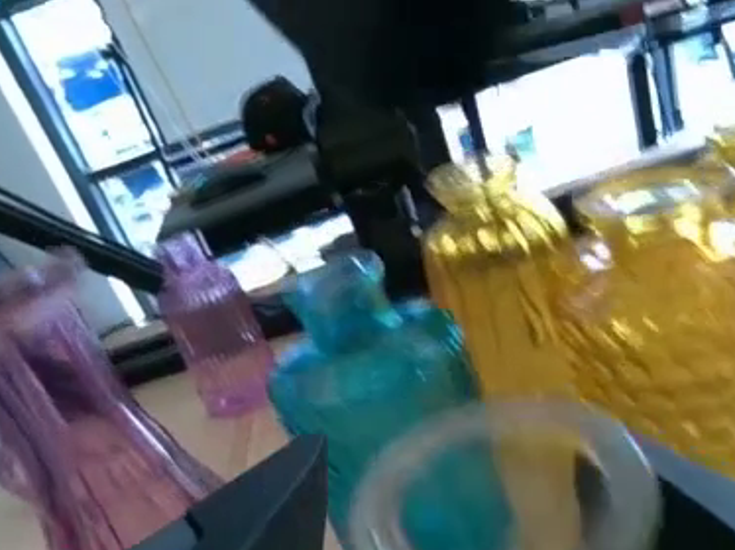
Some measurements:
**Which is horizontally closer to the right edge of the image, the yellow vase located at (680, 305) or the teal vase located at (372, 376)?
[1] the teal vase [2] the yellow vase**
2

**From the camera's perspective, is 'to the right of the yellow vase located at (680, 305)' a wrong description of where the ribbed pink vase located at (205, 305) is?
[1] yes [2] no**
1

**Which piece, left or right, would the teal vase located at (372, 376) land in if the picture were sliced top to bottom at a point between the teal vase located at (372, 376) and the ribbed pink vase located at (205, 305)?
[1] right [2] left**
1

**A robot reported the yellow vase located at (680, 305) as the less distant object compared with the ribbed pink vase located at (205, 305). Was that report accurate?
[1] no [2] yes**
2

